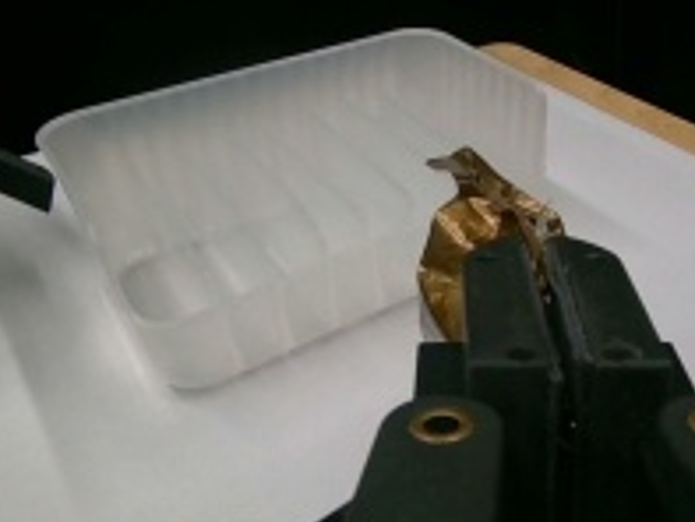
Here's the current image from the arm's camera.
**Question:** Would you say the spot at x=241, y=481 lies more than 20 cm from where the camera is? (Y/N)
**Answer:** Y.

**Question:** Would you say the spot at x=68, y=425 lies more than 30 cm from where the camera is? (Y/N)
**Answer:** Y.

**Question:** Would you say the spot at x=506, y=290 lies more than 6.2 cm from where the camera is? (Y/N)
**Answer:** Y.

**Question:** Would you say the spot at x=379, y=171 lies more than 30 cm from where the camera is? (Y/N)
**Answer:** Y.

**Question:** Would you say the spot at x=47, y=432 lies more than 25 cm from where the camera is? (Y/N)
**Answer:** Y.

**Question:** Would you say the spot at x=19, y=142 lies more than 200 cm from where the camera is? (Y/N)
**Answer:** N.

